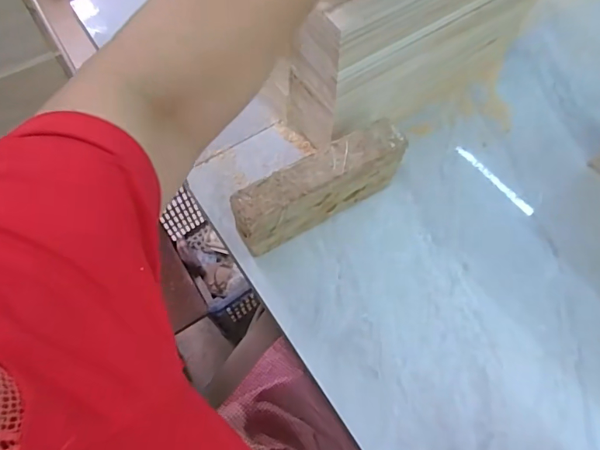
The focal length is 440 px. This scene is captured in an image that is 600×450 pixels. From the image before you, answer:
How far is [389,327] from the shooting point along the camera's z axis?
0.51 m

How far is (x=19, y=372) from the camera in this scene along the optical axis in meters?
0.13

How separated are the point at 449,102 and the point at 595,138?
206 millimetres

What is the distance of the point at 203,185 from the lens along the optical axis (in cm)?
59.1

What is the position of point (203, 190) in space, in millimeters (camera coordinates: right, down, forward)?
(-129, -46, 588)

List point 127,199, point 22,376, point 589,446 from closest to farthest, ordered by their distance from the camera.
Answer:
point 22,376
point 127,199
point 589,446

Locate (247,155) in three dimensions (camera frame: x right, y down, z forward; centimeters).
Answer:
(-7.4, -9.7, 61.3)

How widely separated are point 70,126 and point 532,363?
50.7 cm

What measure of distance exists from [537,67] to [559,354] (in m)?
0.44

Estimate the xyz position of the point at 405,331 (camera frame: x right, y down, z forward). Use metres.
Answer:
(0.121, 0.122, 0.503)

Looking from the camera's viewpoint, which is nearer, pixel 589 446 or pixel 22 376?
pixel 22 376

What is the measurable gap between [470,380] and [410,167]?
0.27 m

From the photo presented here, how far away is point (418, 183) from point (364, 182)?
0.320 ft

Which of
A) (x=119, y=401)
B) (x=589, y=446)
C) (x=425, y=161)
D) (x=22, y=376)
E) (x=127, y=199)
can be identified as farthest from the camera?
(x=425, y=161)

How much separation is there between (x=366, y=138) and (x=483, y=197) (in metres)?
0.19

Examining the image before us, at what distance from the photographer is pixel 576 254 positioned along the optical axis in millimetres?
545

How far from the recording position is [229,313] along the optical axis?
109.0cm

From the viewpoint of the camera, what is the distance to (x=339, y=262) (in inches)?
21.28

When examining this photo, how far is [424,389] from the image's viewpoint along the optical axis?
47.4cm

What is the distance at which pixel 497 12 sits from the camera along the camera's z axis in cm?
56.0

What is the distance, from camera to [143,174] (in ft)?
0.66

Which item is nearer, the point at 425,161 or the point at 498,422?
the point at 498,422

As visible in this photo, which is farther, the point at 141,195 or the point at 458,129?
the point at 458,129
